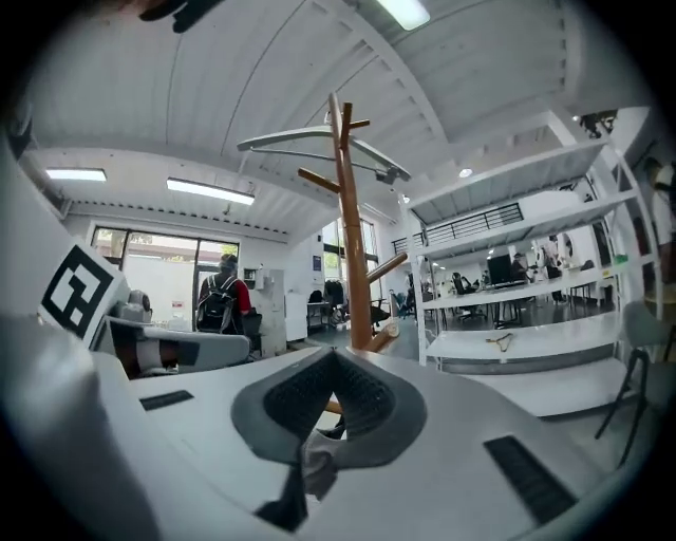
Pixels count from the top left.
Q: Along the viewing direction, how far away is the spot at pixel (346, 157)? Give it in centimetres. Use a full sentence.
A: The estimated depth of the spot at pixel (346, 157) from the camera is 29.1 centimetres.
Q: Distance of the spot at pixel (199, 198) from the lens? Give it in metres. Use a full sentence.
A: The distance from the camera to the spot at pixel (199, 198) is 2.219 metres.
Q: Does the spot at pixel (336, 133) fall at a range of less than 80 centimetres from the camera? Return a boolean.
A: True
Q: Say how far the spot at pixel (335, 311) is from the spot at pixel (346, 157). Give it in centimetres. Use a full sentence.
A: The 3D distance between the spot at pixel (335, 311) and the spot at pixel (346, 157) comes to 429.8 centimetres.
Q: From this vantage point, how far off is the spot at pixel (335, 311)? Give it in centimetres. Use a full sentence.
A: The spot at pixel (335, 311) lies at roughly 434.4 centimetres from the camera.
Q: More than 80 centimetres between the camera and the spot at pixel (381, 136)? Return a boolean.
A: True
